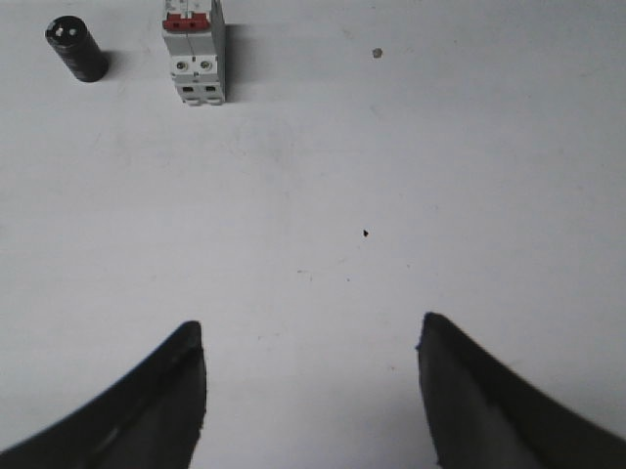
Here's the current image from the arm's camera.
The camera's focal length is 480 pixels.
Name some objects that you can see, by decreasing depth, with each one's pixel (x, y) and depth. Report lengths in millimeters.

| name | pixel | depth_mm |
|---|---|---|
| black cylindrical capacitor | [68, 36] | 367 |
| gray circuit breaker | [193, 30] | 343 |

